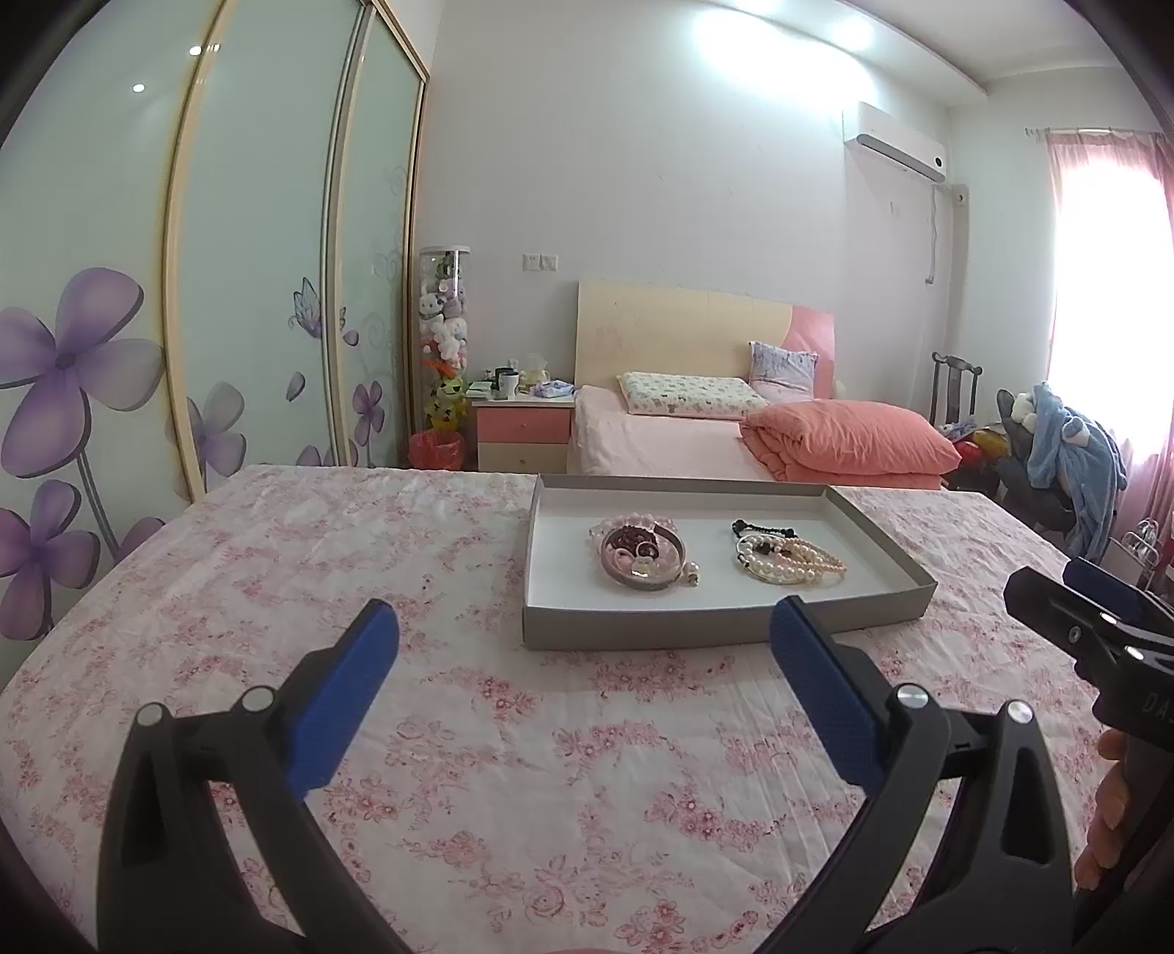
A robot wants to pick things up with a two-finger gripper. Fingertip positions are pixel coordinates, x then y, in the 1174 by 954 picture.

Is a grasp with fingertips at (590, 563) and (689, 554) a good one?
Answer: Yes

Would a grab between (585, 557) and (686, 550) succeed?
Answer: Yes

